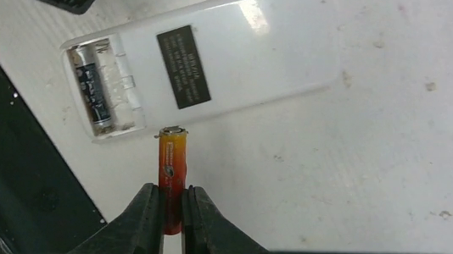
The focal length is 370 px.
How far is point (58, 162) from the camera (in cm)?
21.1
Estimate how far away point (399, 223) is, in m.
0.215
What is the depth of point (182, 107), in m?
0.181
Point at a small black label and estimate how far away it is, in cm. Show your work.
Pixel: (181, 57)
Opposite edges: (173, 29), (195, 104)
Apparent size = sqrt((195 - 173)^2 + (104 - 29)^2) = 78 px
Physical size: about 3.7 cm
Distance from the camera = focal length * physical size / apparent size = 370 * 3.7 / 78 = 17.6 cm
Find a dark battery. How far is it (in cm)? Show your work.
Pixel: (83, 52)
Opposite edges: (80, 45), (102, 132)
Apparent size = sqrt((102 - 80)^2 + (132 - 45)^2) = 90 px
Physical size: about 4.4 cm
Distance from the camera = focal length * physical size / apparent size = 370 * 4.4 / 90 = 18.1 cm
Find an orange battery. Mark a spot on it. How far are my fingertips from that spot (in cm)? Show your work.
Where the fingertips would meet: at (172, 191), depth: about 14.9 cm
Orange battery: at (173, 134), depth: about 13.2 cm
Forward = object depth - fingertip depth = 13.2 - 14.9 = -1.7 cm
Right of the fingertips: about 0.1 cm
Down from the fingertips: about -2.2 cm
Straight-line distance = sqrt(forward^2 + right^2 + down^2) = sqrt((-1.7)^2 + 0.1^2 + (-2.2)^2) = 2.8 cm
